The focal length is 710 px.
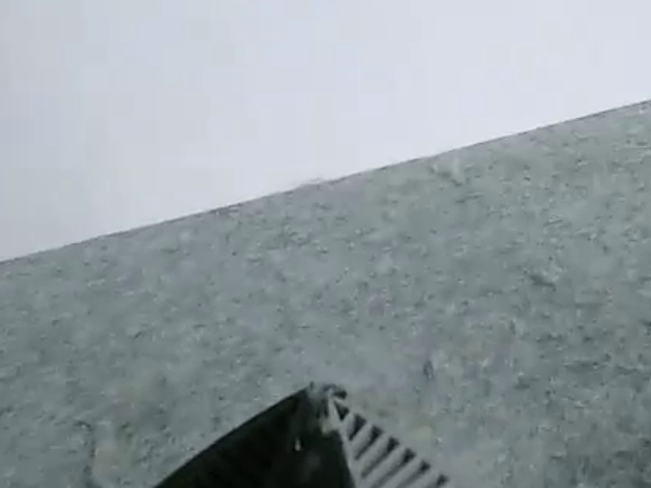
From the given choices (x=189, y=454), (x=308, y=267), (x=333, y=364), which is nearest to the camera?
(x=189, y=454)

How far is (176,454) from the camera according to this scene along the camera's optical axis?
29.1 cm

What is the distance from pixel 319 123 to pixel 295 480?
364 mm

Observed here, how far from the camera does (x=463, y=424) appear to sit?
0.270 m

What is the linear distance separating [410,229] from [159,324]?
0.483 ft

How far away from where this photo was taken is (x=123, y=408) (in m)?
0.324

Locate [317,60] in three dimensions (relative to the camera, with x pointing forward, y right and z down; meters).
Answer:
(0.438, -0.004, -0.111)

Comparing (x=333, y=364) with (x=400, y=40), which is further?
(x=400, y=40)

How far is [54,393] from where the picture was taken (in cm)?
34.6

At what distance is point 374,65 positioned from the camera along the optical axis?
0.444 meters

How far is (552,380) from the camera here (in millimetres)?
278

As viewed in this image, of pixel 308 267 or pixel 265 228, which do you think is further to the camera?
pixel 265 228

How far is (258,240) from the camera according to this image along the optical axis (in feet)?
1.404

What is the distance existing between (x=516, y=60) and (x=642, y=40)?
83mm

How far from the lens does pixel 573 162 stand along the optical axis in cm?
42.5

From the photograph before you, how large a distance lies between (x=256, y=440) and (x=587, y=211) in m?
0.308

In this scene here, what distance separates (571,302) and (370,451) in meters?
0.231

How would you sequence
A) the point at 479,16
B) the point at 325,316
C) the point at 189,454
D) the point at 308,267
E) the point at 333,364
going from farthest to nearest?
1. the point at 479,16
2. the point at 308,267
3. the point at 325,316
4. the point at 333,364
5. the point at 189,454

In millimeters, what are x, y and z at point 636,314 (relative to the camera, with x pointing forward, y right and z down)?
(301, 135, 31)

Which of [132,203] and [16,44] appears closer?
[16,44]

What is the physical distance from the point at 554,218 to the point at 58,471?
27.2cm

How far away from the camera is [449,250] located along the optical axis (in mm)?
375

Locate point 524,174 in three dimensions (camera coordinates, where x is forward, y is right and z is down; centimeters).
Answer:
(42.5, 12.0, -4.2)
